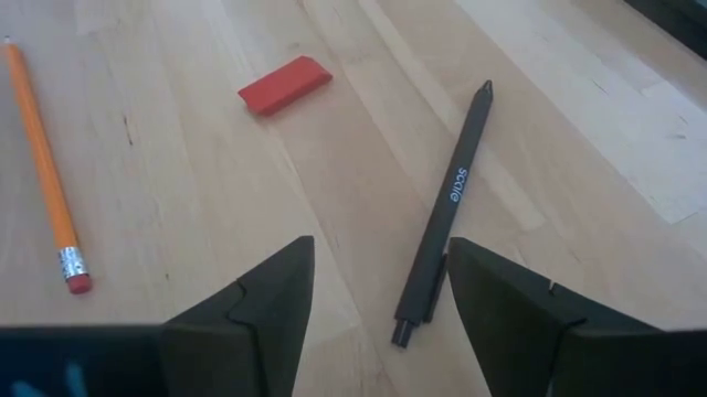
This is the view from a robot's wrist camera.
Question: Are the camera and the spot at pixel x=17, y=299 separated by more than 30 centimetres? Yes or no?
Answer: no

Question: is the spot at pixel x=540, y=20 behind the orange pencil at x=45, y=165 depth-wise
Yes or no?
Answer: yes

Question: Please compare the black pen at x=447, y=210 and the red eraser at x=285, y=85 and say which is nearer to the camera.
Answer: the black pen

